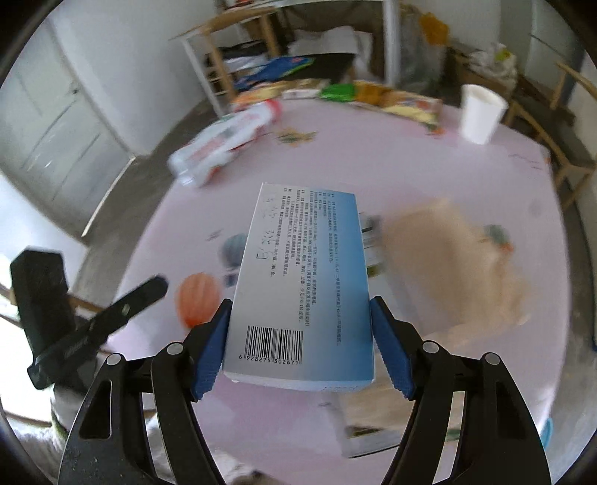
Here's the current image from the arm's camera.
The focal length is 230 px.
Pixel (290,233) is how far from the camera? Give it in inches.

Close to 4.9in.

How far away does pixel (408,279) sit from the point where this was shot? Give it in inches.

Estimated at 7.1in.

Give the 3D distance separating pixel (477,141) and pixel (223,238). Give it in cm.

It comes to 36.6cm.

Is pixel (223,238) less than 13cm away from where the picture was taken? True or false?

False

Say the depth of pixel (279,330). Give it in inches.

I'd say 3.7in.

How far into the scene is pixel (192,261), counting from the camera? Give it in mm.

About 227mm.

